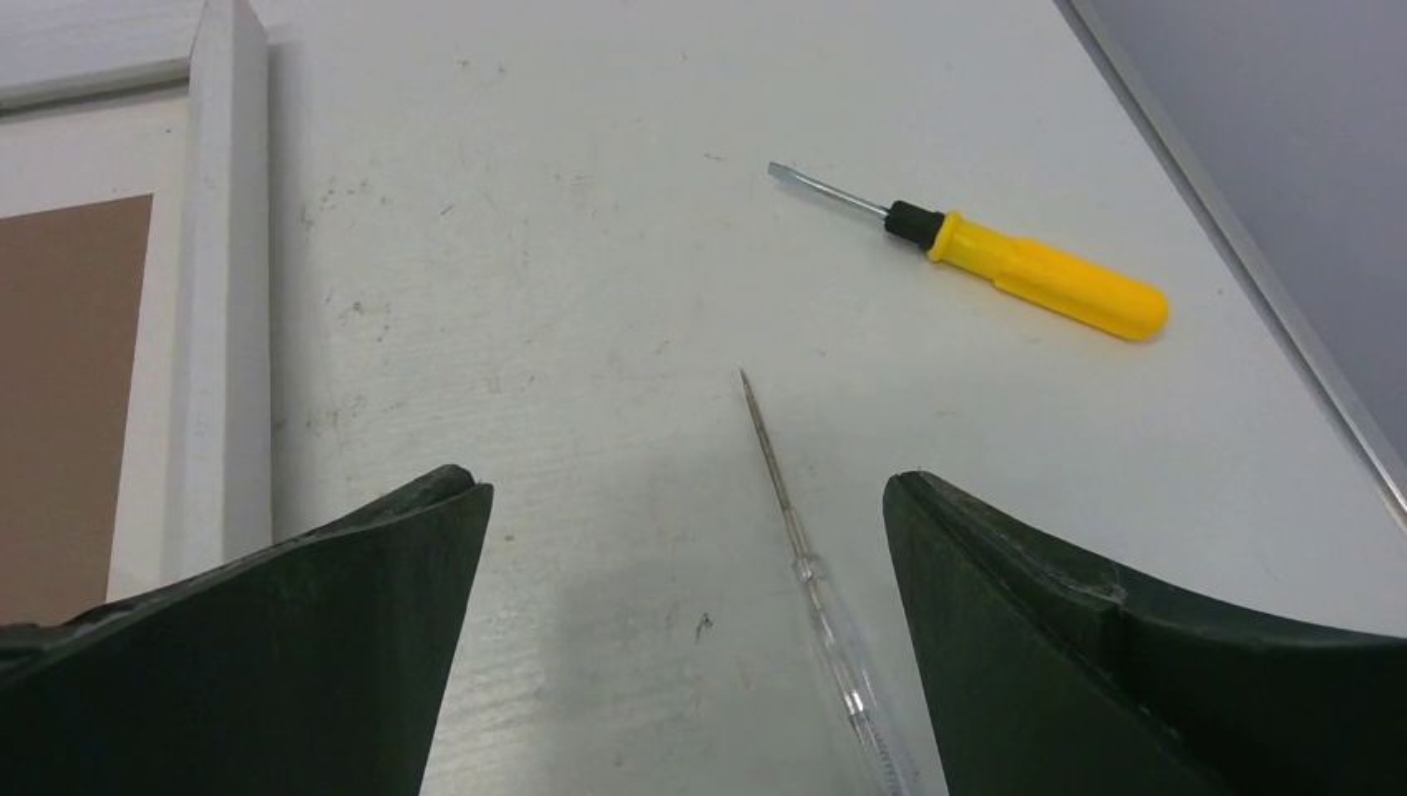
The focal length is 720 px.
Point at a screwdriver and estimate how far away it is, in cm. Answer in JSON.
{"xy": [1042, 274], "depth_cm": 24.6}
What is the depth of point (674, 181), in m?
0.283
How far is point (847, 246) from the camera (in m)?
0.269
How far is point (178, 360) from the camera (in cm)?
22.2
